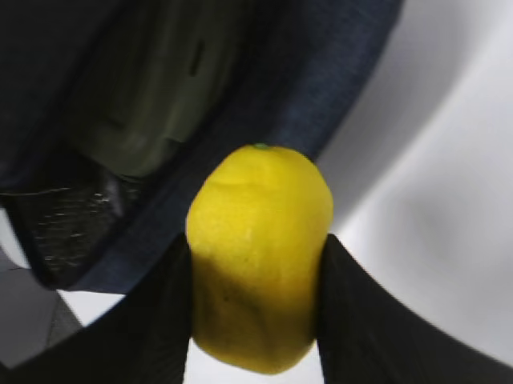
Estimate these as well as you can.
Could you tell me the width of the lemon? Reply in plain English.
The estimated width of the lemon is 3.3 centimeters.
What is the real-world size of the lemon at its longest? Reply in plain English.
The true length of the lemon, not its pixel size, is 5.7 centimeters.
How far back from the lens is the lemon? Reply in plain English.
Looking through the camera, the lemon is about 9.5 centimeters away.
